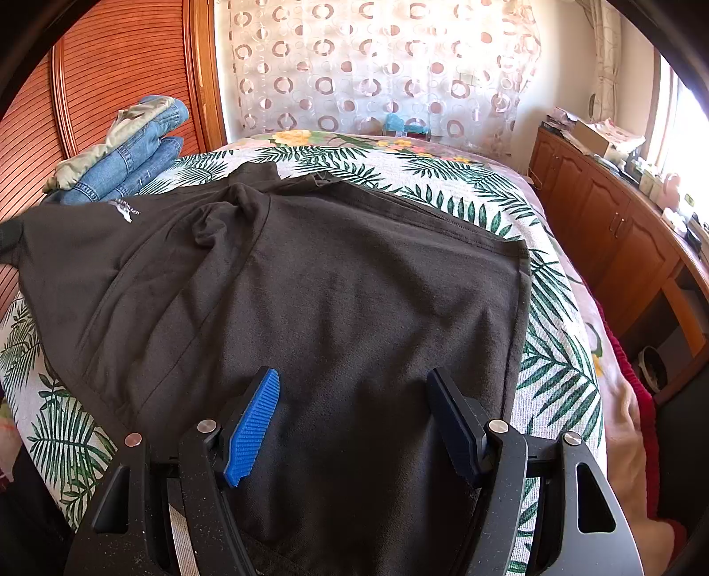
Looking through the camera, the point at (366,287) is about 15.8 cm away.
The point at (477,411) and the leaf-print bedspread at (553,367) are 8.2 cm apart.
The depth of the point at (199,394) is 10.9 cm.
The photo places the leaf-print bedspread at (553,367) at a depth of 12.3 cm.
